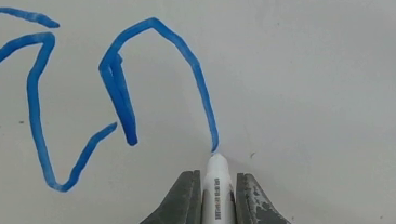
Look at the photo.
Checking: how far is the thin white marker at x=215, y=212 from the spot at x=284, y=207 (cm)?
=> It comes to 10.2 cm.
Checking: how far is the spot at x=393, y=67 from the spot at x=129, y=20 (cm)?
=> It comes to 10.4 cm.
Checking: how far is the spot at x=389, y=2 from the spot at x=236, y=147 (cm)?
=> It comes to 8.0 cm.
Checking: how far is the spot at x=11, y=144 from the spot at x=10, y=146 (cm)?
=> It comes to 0.1 cm.
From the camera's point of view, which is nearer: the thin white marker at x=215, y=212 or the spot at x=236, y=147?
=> The thin white marker at x=215, y=212.
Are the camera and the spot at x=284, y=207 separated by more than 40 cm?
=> no
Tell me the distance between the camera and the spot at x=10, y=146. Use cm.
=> It's 17.4 cm away.
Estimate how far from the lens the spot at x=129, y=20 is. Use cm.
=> Estimated at 15.6 cm.
